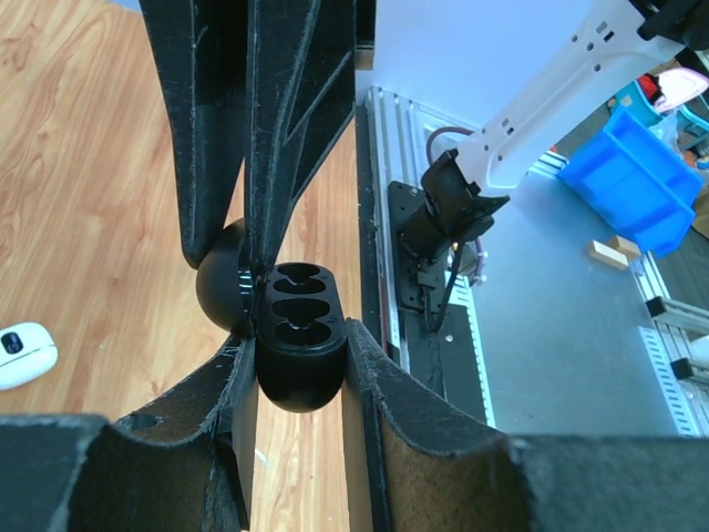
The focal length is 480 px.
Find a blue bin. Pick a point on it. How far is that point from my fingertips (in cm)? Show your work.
Where the fingertips would meet: at (303, 327), depth: about 14.9 cm
Blue bin: at (626, 174), depth: about 80.5 cm
Ahead = object depth - fingertip depth = 80.5 - 14.9 = 65.6 cm
Right of the fingertips: about 54.2 cm
Down from the fingertips: about -18.1 cm
Distance = sqrt(ahead^2 + right^2 + down^2) = sqrt(65.6^2 + 54.2^2 + (-18.1)^2) = 87.0 cm
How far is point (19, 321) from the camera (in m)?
0.394
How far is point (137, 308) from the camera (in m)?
0.442
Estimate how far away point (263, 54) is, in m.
0.124
